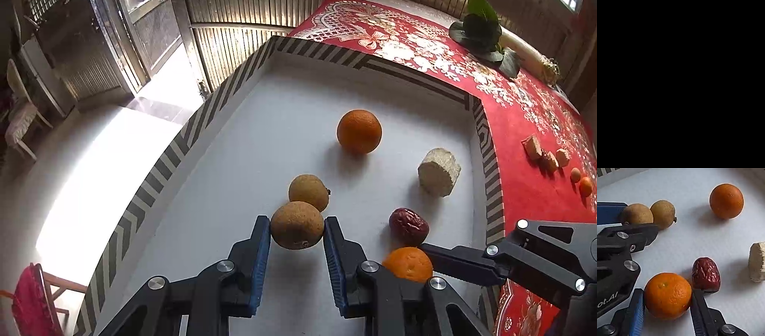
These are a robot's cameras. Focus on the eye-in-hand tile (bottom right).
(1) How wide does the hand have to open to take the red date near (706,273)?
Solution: ~2.1 centimetres
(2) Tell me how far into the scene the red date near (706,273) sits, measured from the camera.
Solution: ~12.6 centimetres
